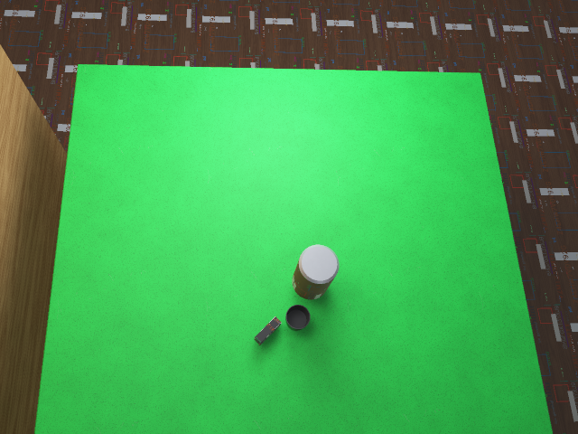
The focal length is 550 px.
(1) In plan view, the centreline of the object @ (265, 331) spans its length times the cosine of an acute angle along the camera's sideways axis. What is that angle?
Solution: Around 46 degrees.
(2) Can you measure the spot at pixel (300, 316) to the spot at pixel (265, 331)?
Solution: Around 3 in.
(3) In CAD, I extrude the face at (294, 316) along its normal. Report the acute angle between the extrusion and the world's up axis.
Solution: Around 1 degree.
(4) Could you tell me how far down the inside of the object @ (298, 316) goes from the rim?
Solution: Around 1 in.
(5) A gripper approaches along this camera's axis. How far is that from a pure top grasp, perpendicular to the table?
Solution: Around 22 degrees.
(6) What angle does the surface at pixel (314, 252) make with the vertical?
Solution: Around 89 degrees.
